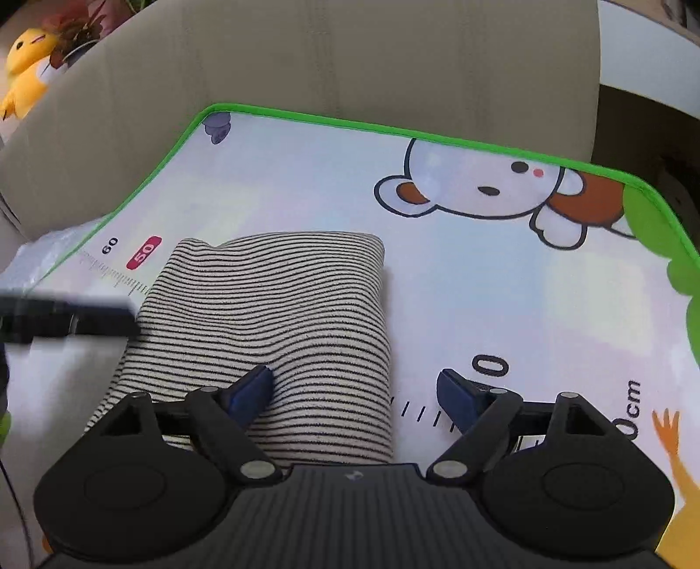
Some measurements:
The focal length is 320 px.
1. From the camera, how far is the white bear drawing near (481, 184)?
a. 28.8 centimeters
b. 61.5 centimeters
a
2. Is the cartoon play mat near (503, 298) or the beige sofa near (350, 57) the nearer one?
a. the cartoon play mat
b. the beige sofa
a
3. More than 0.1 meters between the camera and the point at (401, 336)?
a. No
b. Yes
b
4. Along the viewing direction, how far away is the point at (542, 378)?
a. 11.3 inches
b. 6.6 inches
b
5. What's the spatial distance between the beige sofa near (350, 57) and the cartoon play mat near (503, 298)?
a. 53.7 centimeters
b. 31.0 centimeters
b
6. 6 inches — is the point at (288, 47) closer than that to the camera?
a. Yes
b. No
b
